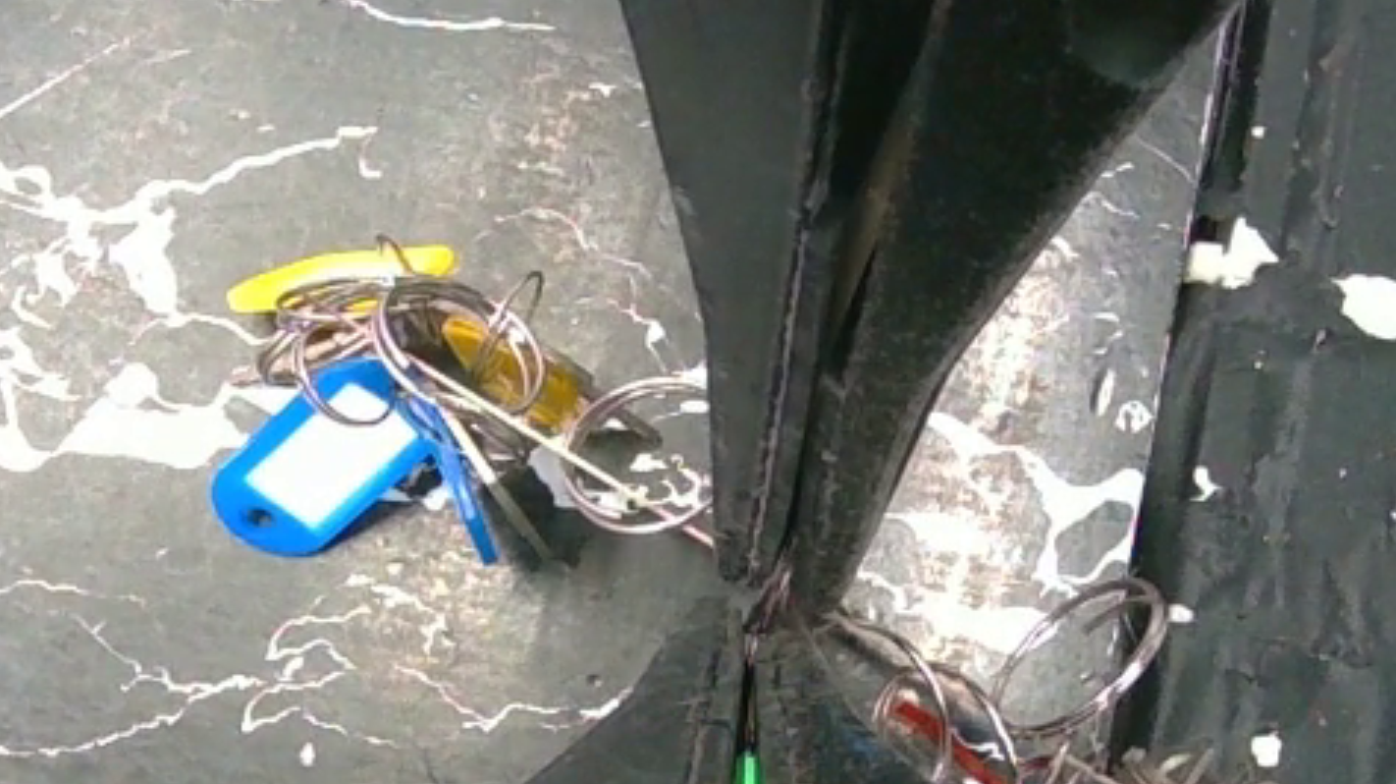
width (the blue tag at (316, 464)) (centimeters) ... 2.3
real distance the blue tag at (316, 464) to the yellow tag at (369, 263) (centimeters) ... 3.8
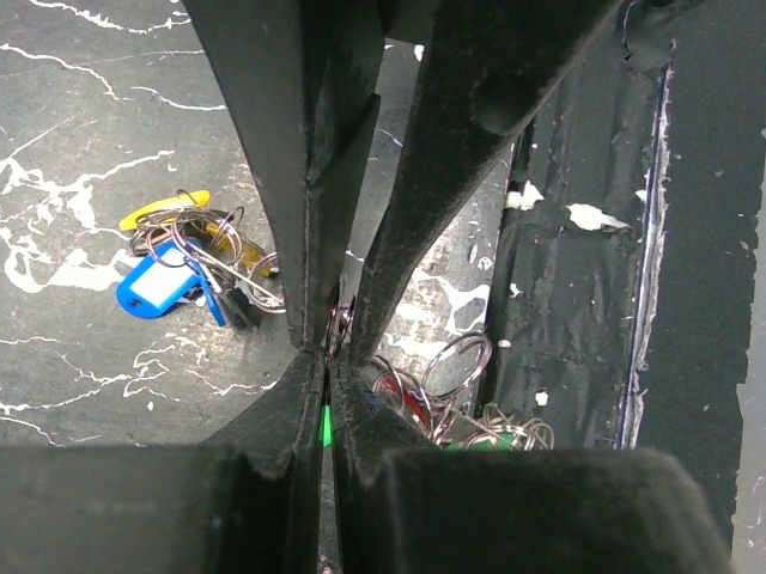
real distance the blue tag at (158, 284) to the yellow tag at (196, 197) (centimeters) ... 4.3
